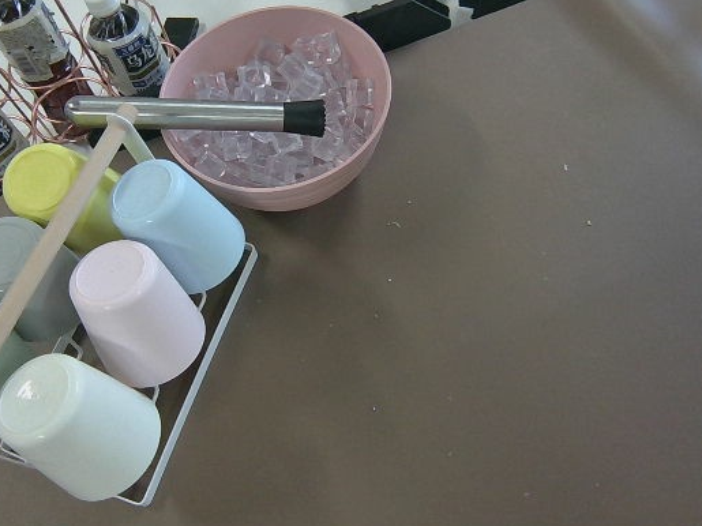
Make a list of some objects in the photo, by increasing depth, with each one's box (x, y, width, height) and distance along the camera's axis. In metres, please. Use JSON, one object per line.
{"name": "plastic cup", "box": [70, 240, 136, 147], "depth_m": 0.395}
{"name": "plastic cup", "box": [110, 159, 135, 135], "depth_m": 0.410}
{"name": "plastic cup", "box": [3, 143, 118, 112], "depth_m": 0.432}
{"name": "metal muddler", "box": [65, 95, 261, 41], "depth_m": 0.512}
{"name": "clear ice cube", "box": [194, 151, 32, 29], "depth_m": 0.528}
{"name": "clear ice cube", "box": [312, 31, 30, 34], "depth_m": 0.573}
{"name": "pink bowl", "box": [161, 7, 230, 204], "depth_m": 0.580}
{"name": "clear ice cube", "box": [254, 37, 32, 28], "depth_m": 0.587}

